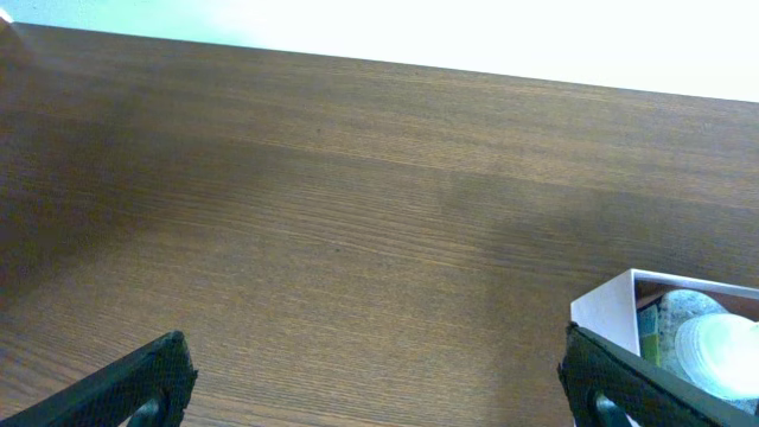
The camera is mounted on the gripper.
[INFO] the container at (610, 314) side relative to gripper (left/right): Right.
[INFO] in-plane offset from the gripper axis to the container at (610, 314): 16 centimeters right, 11 centimeters down.
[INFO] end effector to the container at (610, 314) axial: 14 centimeters.
